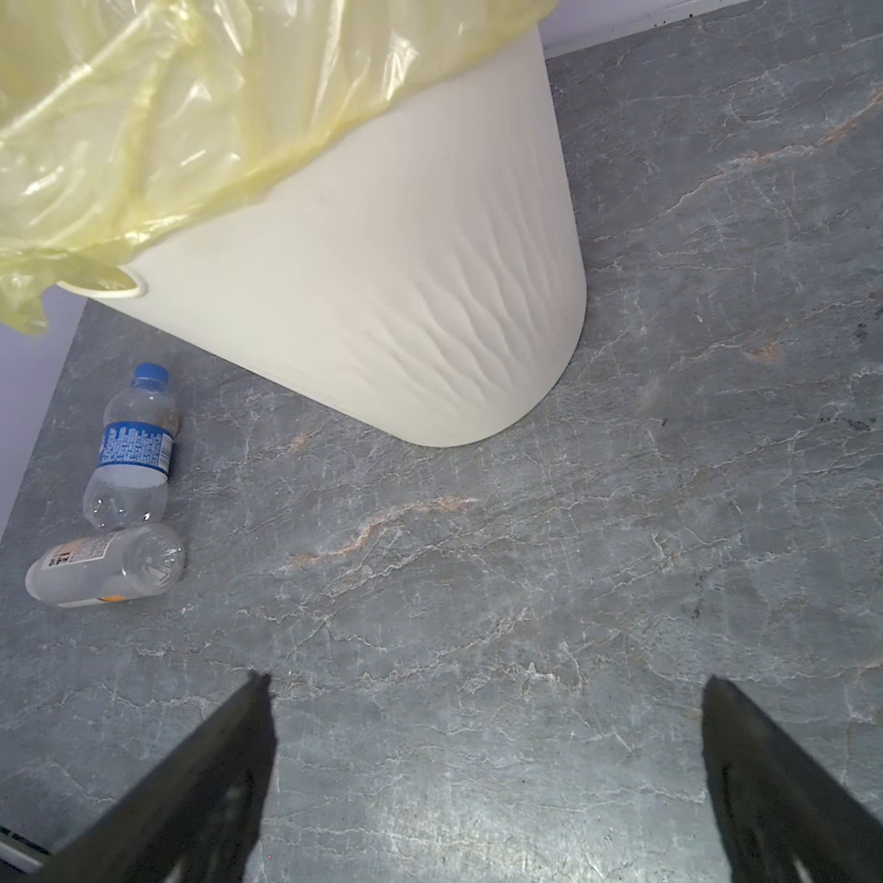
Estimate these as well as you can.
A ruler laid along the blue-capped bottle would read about 161 mm.
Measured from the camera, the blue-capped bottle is 445 mm away.
